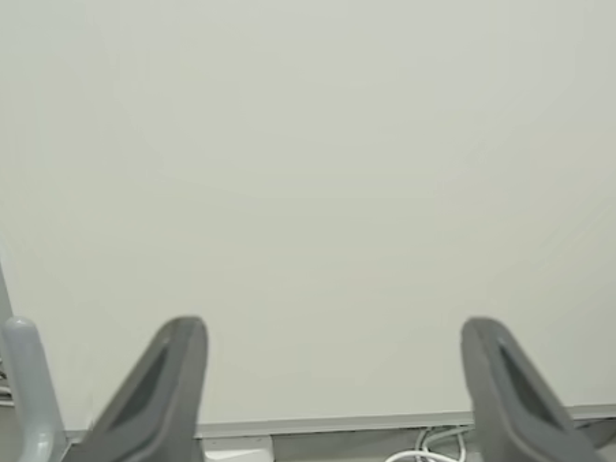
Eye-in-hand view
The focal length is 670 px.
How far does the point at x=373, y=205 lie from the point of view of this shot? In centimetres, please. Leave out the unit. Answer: 75.6
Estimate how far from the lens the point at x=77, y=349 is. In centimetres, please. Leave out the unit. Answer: 83.2
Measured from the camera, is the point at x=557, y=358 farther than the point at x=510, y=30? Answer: yes
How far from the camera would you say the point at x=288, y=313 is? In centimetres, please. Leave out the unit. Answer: 80.5
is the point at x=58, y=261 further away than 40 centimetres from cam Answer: yes
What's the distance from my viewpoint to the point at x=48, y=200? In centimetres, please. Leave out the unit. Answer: 77.1
